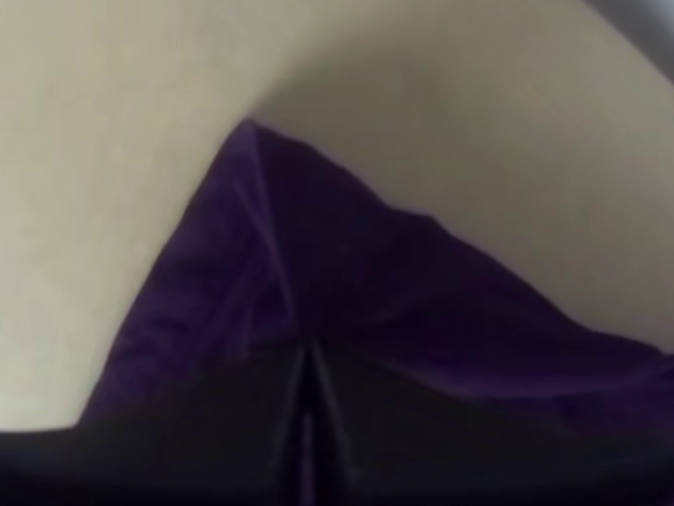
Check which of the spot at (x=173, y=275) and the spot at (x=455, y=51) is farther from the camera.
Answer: spot at (x=455, y=51)
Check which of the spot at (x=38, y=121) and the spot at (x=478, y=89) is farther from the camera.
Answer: spot at (x=478, y=89)
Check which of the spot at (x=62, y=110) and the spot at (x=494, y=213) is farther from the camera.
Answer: spot at (x=494, y=213)
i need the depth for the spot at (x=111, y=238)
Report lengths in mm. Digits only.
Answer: 159
